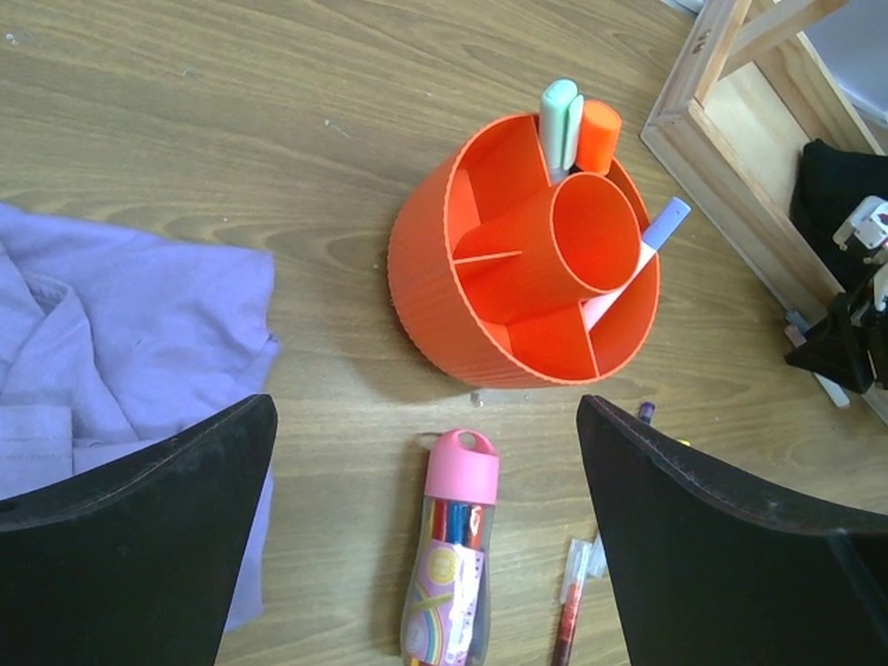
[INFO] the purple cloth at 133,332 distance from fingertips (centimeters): 16.7
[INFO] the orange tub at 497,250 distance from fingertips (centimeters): 15.9
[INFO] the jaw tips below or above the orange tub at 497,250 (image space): below
